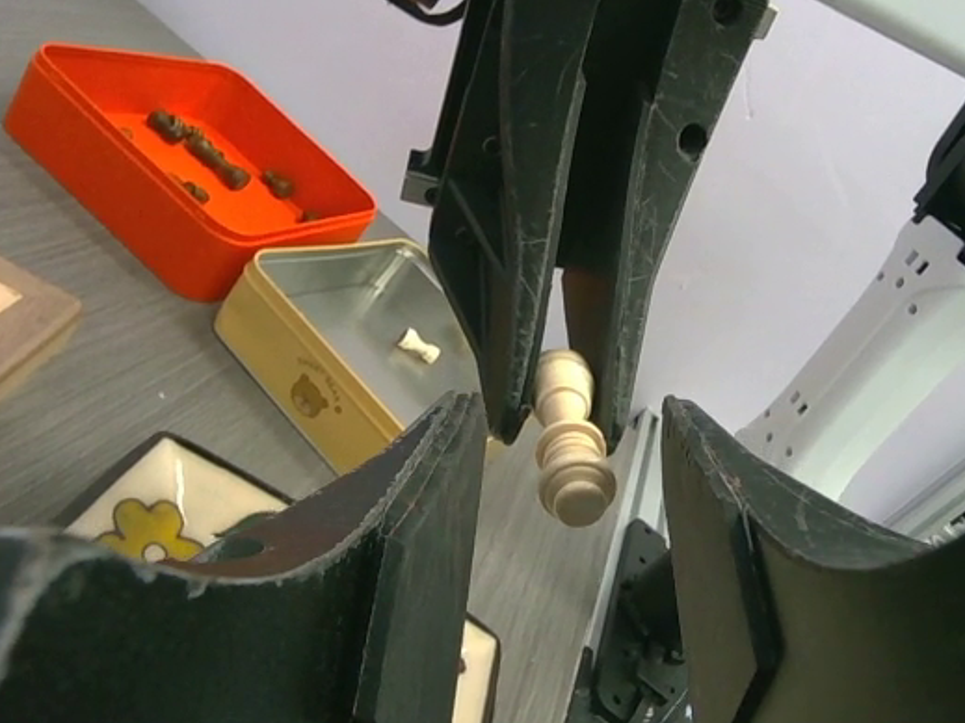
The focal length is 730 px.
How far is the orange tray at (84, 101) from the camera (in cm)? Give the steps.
Physical span ≈ 18.9 cm
Opposite edges: (62, 45), (274, 246)
Span in the image = √((274 - 62)² + (246 - 45)²) = 292 px
Depth = focal length × physical span / span in the image = 730 × 18.9 / 292 = 47.2 cm
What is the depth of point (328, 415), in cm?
43.4
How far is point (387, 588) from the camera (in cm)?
7.0
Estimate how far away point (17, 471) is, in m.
0.31
